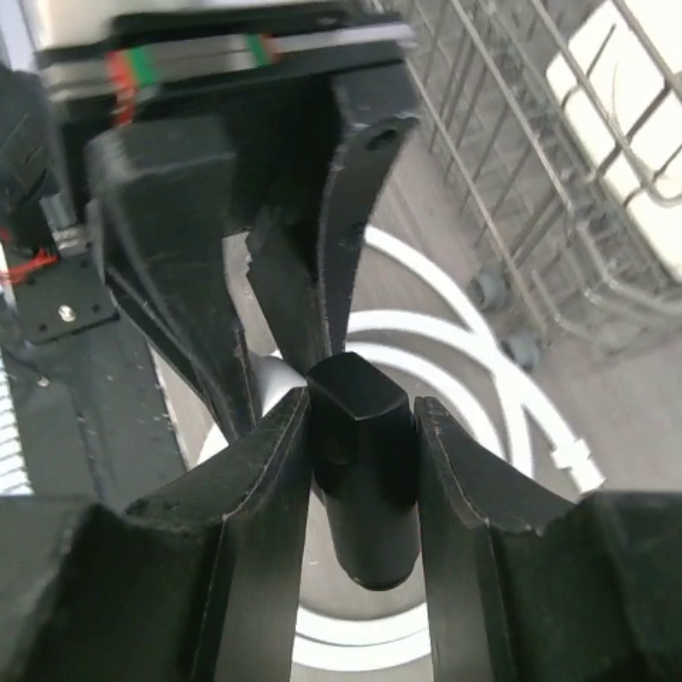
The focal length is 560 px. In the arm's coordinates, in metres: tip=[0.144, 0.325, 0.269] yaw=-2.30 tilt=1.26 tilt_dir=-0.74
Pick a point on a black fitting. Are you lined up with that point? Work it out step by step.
Black fitting: at (363, 441)
Going straight down, the gripper lands at: (362, 407)
Gap right in the image ≈ 0.000 m
Gap up in the image ≈ -0.016 m
Image right, in the arm's axes = (cos(yaw), sin(yaw)) = (cos(-2.30), sin(-2.30)) = (-0.666, -0.746)
Image up, in the arm's axes = (-sin(yaw), cos(yaw)) = (0.746, -0.666)
Move = gap right × image right + gap up × image up = 0.000 × (-0.666, -0.746) + (-0.016) × (0.746, -0.666) = (-0.012, 0.011) m
Target = tip + move = (0.144, 0.325) + (-0.012, 0.011) = (0.132, 0.336) m
Length of the move = √((-0.012)² + 0.011²) = 0.016 m
Lined up (within 0.02 m)? 0.016 < 0.02, so yes
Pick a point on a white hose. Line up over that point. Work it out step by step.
White hose: at (337, 645)
Going straight down, the gripper lands at: (362, 407)
Gap right in the image ≈ -0.012 m
Gap up in the image ≈ -0.086 m
Image right, in the arm's axes = (cos(yaw), sin(yaw)) = (cos(-2.30), sin(-2.30)) = (-0.666, -0.746)
Image up, in the arm's axes = (-sin(yaw), cos(yaw)) = (0.746, -0.666)
Move = gap right × image right + gap up × image up = -0.012 × (-0.666, -0.746) + (-0.086) × (0.746, -0.666) = (-0.056, 0.066) m
Target = tip + move = (0.144, 0.325) + (-0.056, 0.066) = (0.088, 0.391) m
Length of the move = √((-0.056)² + 0.066²) = 0.087 m
Already lined up (within 0.02 m)? 0.087 ≥ 0.02, so no
